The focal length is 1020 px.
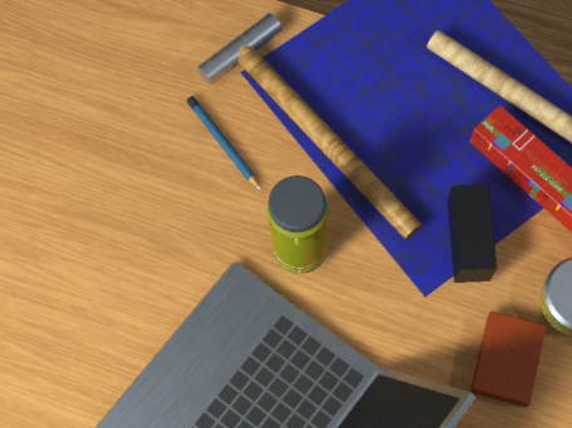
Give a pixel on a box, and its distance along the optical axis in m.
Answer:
[508,359], 1.065 m

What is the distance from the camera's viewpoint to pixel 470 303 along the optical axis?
111.1cm

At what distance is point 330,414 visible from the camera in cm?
106.3

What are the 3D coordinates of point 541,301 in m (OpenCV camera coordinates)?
(0.278, 0.095, 1.099)

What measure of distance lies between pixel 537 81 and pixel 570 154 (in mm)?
100

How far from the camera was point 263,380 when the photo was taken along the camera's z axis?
1.078m

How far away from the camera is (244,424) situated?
1.062m

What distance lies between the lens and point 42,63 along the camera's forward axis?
1.236 metres

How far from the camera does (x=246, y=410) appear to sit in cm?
106.7

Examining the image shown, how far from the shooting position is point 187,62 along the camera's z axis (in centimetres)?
122.9

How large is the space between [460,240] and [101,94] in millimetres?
460

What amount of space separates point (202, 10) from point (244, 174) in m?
0.228

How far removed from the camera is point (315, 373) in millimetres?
1078

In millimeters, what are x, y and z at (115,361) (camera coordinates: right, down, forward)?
(-185, 160, 1105)

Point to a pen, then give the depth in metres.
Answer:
(222,140), 1.180 metres

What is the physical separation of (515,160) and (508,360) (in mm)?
225
